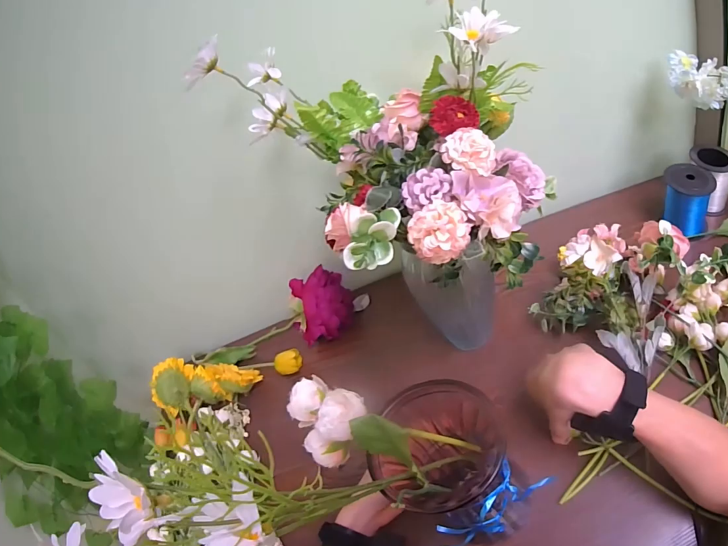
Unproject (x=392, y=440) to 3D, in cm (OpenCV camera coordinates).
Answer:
(1.4, 9.8, 22.2)

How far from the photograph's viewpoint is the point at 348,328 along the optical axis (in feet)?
2.167

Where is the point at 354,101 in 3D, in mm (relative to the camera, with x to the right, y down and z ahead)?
(-15, -173, 386)

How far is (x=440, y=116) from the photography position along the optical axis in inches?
12.21

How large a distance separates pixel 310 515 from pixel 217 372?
50.0 cm

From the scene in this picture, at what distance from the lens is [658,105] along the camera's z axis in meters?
0.532

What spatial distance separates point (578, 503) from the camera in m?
0.328

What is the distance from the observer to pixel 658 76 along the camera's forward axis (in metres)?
0.504

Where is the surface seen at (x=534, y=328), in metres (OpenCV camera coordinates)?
(0.228, 0.076, 0.506)

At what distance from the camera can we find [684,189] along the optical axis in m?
0.434

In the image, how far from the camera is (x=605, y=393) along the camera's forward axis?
0.898 feet

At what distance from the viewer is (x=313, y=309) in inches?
25.24

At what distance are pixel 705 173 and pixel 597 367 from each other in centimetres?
42.9

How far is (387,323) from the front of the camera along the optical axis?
0.643 metres
